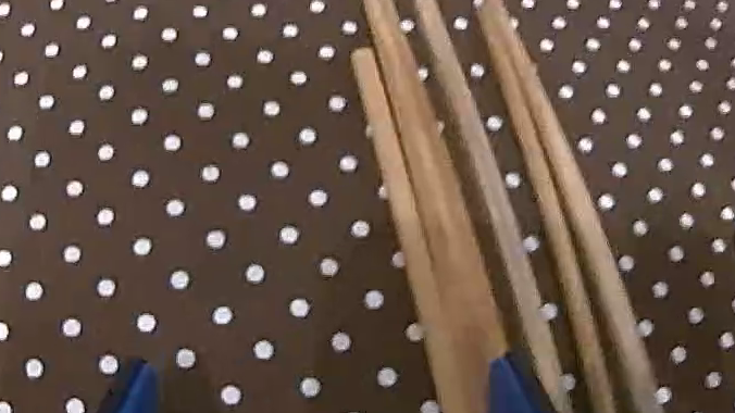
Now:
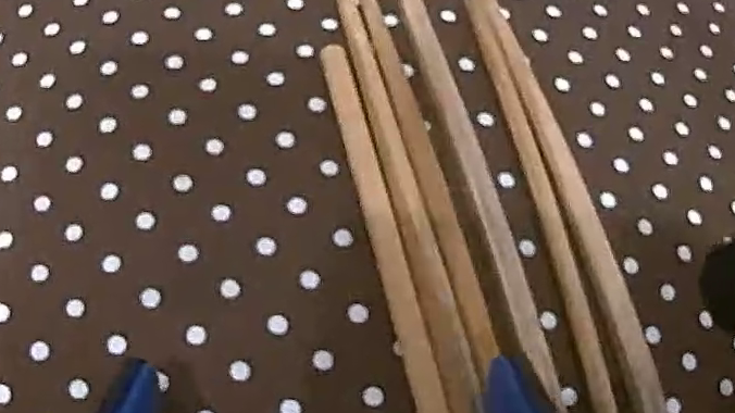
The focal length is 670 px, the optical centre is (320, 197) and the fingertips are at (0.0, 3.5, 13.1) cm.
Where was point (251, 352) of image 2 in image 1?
[274, 333]
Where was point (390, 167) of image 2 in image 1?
[414, 162]
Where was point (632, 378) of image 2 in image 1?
[626, 371]
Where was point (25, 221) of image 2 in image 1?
[58, 204]
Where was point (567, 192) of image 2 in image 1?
[569, 195]
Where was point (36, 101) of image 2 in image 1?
[68, 91]
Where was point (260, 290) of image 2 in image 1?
[283, 275]
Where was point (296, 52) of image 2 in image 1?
[317, 53]
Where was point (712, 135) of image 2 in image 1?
[706, 144]
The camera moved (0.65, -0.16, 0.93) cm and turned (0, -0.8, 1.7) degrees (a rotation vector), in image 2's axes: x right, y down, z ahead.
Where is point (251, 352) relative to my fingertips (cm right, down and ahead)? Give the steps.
Same point in image 1: (274, 333)
Lens distortion: small
Without the rotation = (274, 333) rotated by (0, 0.8, -1.7) degrees = (287, 334)
Parallax in x = 287 - 251 = 36 px
Pixels from centre = 287 - 320 = -33 px
Depth = (focal length * move right - pixels from centre * move ahead) / parallax = (670 * 0.65 - (-33) * 0.93) / 36 = (435.5 - (-30.69)) / 36 = 466.19 / 36 = 12.9 cm
Right of the camera = (x - centre x) * depth / focal length = (251 - 320) * 12.9 / 670 = -1.3 cm
Down from the camera = (y - centre y) * depth / focal length = (352 - 197) * 12.9 / 670 = 3.0 cm
Offset = (right, down, depth) - fingertips = (-1.3, 3.0, 12.9) - (0.0, 3.5, 13.1) = (-1.3, -0.5, -0.2) cm
Would the fingertips close on that exact spot? yes
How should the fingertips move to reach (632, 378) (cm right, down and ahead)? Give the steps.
Same point in image 1: (626, 371)
Lens distortion: too large to triangulate
Estimated depth: about 12.4 cm
Right of the camera: about 6.4 cm
Down from the camera: about 3.7 cm
Offset = (right, down, depth) - fingertips = (6.4, 3.7, 12.4) - (0.0, 3.5, 13.1) = (6.4, 0.2, -0.7) cm
Would the fingertips close on that exact spot? no
